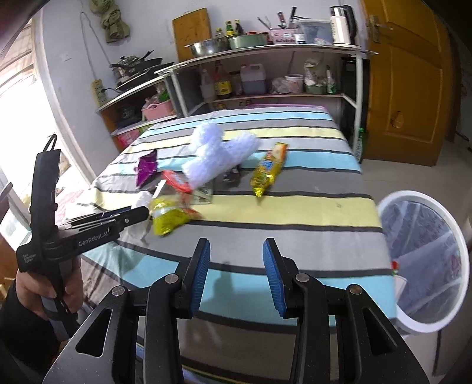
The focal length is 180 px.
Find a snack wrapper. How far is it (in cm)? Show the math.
Pixel: (264, 175)
Edges: (259, 163), (278, 174)
Span in the image = √((278 - 259)² + (174 - 163)²) = 22 px
Physical span ≈ 3.0 cm
Depth = focal length · physical span / span in the image = 180 · 3.0 / 22 = 24.5 cm
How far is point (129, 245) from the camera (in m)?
0.20
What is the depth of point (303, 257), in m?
0.15
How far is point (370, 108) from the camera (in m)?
0.75
